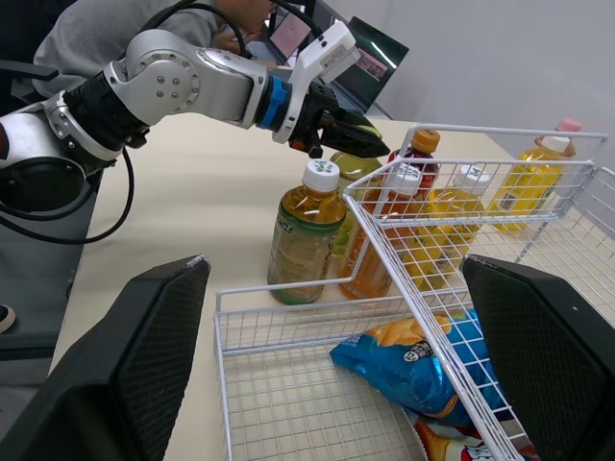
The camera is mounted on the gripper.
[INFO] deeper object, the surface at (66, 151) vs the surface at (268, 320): the surface at (268, 320)
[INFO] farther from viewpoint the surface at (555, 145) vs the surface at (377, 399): the surface at (555, 145)
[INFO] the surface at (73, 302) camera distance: 337 mm
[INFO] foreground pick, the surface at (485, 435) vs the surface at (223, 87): the surface at (485, 435)
